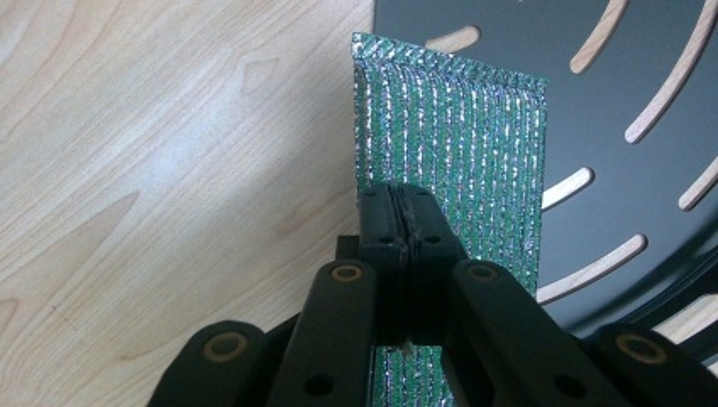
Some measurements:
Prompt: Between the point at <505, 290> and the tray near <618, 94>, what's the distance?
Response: Approx. 5.8 in.

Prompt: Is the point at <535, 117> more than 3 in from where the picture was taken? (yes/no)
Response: Yes.

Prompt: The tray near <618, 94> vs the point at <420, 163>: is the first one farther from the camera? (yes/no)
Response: Yes.

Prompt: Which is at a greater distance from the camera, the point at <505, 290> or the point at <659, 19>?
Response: The point at <659, 19>.

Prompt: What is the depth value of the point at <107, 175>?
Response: Approx. 6.3 in.

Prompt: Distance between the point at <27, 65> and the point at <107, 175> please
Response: Approx. 2.2 in.

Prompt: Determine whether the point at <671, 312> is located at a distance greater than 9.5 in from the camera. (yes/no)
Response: No.

